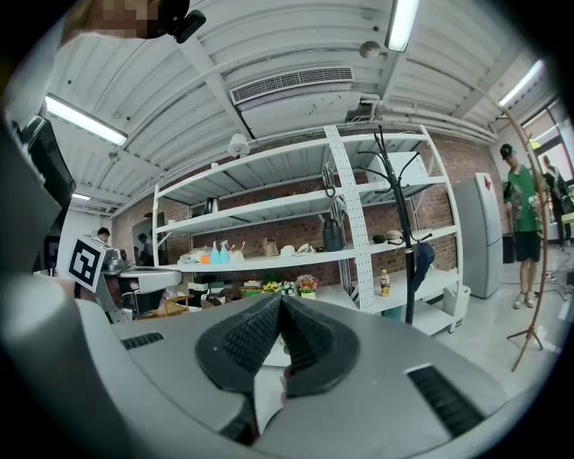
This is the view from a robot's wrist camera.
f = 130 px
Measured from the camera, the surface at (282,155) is 107 cm away.
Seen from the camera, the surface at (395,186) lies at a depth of 66 cm.
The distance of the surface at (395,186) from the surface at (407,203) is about 109 cm.
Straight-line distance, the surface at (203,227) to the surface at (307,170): 132 cm.
